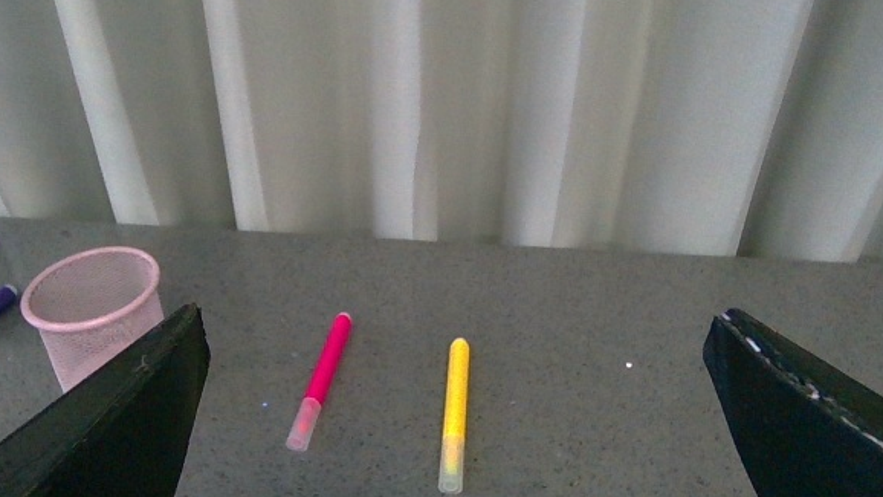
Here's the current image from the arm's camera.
gripper tip distance to the pink pen: 38 centimeters
